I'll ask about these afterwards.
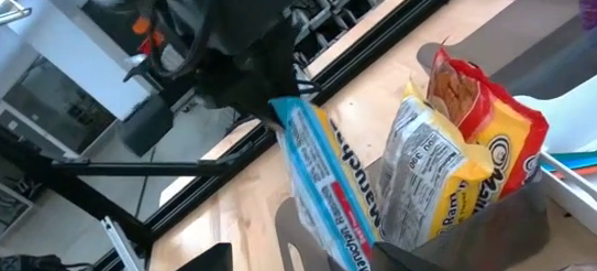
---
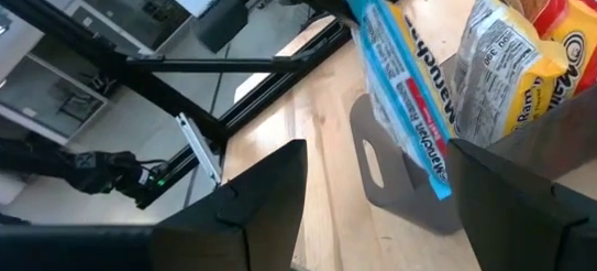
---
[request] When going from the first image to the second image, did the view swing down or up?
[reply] down
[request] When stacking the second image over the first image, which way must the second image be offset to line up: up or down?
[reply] down
